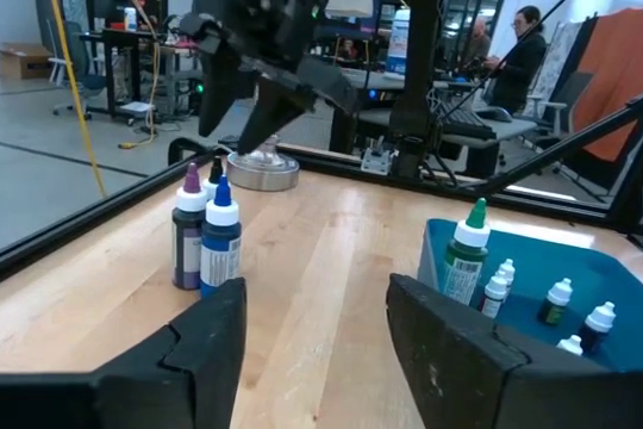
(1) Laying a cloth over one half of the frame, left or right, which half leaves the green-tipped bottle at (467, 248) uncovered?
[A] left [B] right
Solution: A
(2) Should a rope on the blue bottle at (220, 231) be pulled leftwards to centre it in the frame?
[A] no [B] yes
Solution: A
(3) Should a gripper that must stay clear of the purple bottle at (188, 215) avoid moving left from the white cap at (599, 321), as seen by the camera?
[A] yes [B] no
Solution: A
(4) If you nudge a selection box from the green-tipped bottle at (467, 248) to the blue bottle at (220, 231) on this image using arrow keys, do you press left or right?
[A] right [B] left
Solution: B
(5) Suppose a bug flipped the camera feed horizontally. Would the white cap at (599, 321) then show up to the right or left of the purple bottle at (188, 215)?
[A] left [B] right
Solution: A
